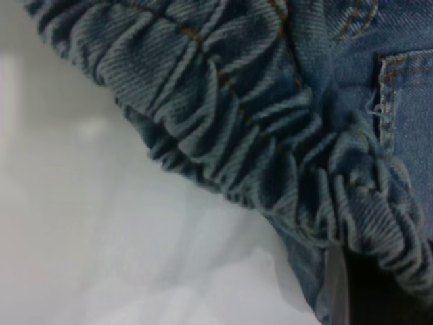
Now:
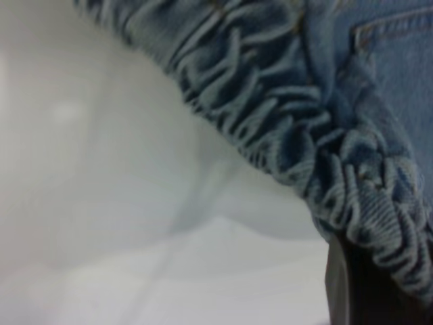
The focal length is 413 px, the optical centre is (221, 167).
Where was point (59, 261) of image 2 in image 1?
out of view
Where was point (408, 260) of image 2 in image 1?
on the gripper
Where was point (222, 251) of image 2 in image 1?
out of view
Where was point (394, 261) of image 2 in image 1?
on the gripper
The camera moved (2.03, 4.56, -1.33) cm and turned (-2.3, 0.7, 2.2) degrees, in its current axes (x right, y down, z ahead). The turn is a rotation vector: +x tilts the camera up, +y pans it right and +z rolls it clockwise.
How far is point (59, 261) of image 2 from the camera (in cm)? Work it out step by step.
Same point in image 1: out of view, so can't triangulate
Depth by eye ≈ 22.3 cm
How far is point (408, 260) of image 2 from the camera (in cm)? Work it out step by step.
Same point in image 1: it moves with the camera, so can't triangulate
Depth by eye ≈ 10.5 cm
